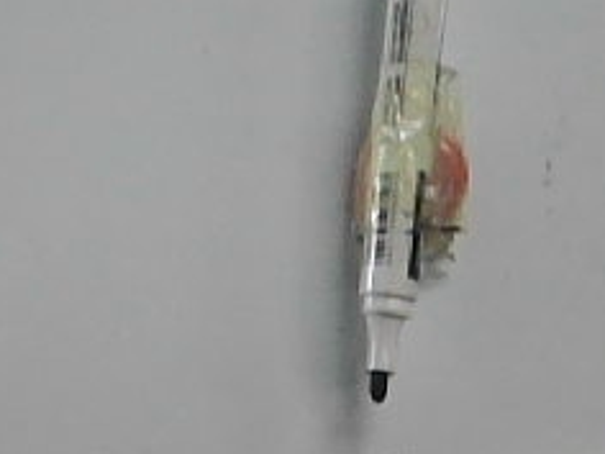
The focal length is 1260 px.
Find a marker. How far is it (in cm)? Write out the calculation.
Position in the image: (401, 150)
Edge pixels: (371, 135), (437, 145)
Span in the image = sqrt((437 - 371)**2 + (145 - 135)**2) = 67 px
True span ~ 1.7 cm
Distance = focal length * true span / span in the image = 1260 * 1.7 / 67 = 32.0 cm
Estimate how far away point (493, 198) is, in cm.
34.3
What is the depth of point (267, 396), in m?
0.331
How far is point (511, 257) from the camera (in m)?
0.339
